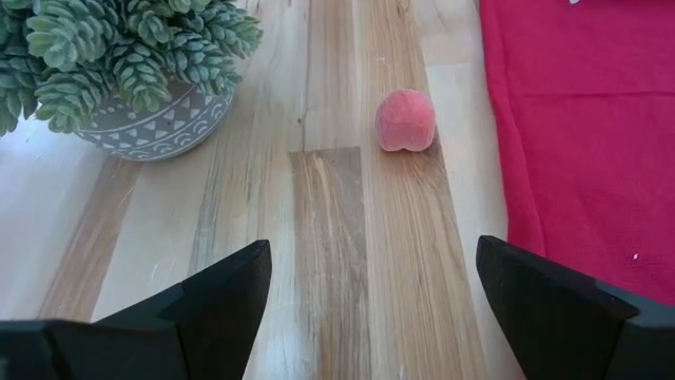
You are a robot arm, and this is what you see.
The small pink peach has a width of 3.0 centimetres.
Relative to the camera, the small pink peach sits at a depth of 17.1 centimetres.
